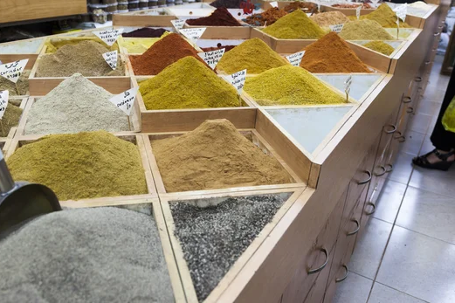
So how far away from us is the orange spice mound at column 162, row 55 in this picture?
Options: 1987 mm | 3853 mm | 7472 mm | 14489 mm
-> 1987 mm
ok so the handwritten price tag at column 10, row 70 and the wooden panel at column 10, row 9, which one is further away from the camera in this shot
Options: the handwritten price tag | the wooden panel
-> the wooden panel
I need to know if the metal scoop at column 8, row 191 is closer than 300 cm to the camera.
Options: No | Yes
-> Yes
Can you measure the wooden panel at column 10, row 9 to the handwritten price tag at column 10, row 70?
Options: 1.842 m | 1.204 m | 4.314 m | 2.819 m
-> 1.204 m
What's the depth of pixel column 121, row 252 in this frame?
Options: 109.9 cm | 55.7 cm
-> 109.9 cm
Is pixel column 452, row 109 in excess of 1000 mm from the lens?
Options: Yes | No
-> Yes
